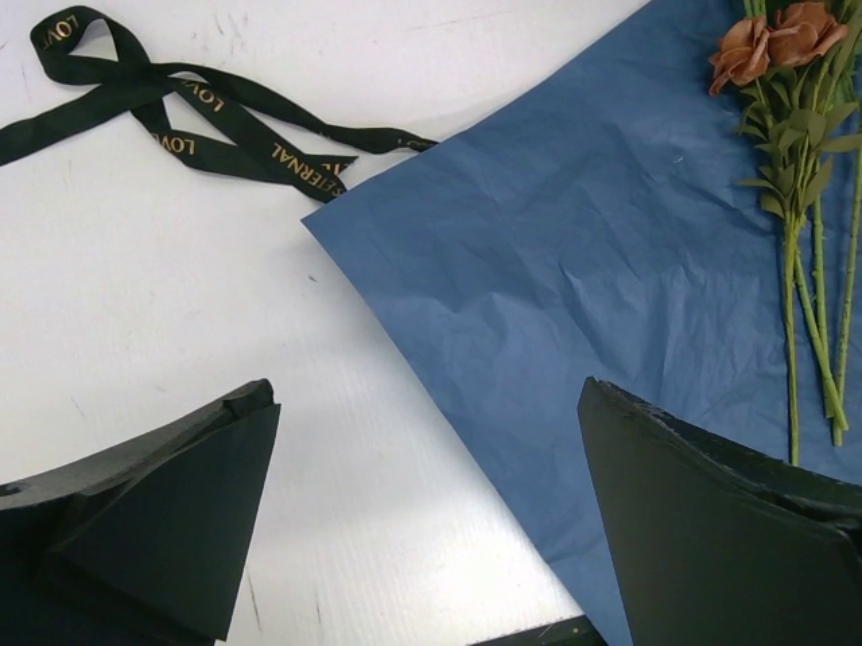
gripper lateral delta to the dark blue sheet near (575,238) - 0.100 m right
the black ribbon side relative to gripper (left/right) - left
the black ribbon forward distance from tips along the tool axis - 0.299 m
